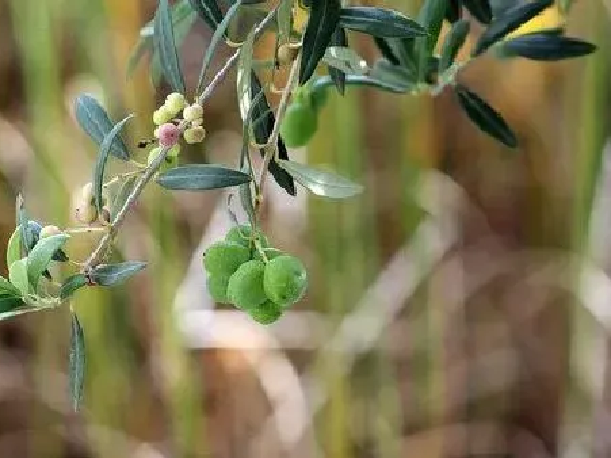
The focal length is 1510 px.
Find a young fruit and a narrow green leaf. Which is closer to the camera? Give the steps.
Young fruit: at (285, 279), depth ≈ 44.3 cm
Narrow green leaf: at (264, 134), depth ≈ 50.8 cm
Depths: 44.3 < 50.8
Answer: young fruit
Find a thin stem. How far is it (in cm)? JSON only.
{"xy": [278, 125], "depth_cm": 45.6}
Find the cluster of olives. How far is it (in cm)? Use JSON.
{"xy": [254, 274], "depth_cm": 45.0}
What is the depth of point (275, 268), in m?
0.444
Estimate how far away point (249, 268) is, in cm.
45.0
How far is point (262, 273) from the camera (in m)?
0.453
